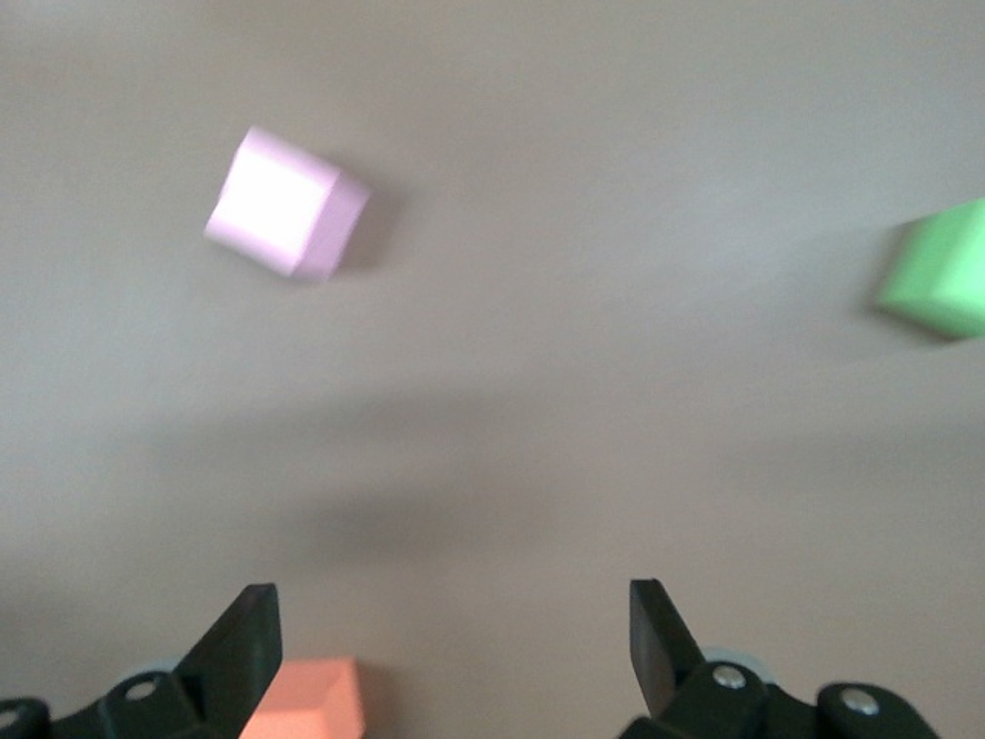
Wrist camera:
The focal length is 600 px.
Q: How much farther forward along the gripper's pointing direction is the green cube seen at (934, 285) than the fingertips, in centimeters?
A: 17.8
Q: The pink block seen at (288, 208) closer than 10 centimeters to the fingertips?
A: No
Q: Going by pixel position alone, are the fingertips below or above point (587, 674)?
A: Above
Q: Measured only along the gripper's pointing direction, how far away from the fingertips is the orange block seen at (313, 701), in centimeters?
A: 22.2
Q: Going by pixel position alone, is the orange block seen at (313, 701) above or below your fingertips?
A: Below
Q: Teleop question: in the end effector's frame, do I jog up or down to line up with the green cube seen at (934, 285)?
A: up
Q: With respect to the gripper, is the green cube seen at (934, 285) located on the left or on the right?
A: right
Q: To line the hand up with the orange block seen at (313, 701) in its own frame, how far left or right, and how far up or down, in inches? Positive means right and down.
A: (-4.4, 7.6)
